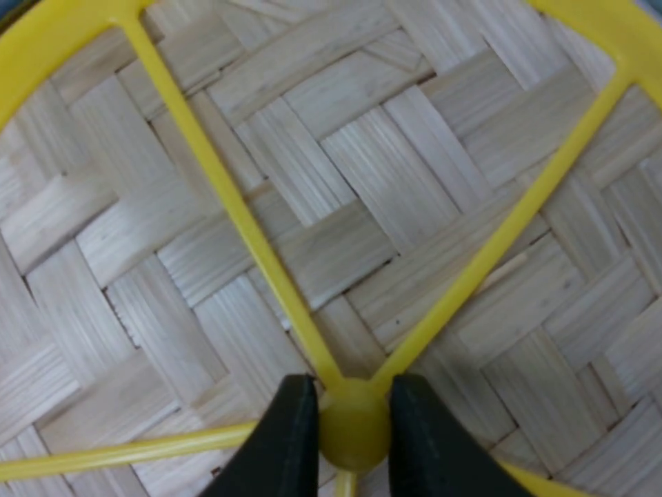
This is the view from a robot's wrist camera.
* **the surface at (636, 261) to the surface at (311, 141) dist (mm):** 68
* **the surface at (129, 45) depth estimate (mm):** 135
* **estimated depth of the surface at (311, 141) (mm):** 125
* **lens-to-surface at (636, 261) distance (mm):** 123
